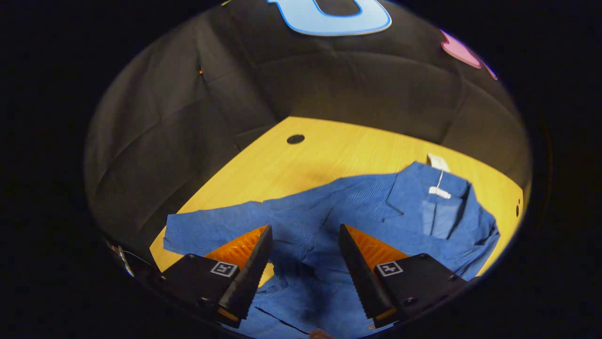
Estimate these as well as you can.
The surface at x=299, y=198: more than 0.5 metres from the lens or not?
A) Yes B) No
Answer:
B) No
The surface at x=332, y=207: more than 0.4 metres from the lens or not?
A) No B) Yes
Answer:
A) No
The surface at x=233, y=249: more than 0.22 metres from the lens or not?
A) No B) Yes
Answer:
A) No
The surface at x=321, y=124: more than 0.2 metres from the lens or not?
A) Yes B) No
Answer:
A) Yes
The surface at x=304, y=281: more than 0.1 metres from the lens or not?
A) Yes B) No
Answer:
A) Yes
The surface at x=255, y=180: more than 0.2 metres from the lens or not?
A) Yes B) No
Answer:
A) Yes
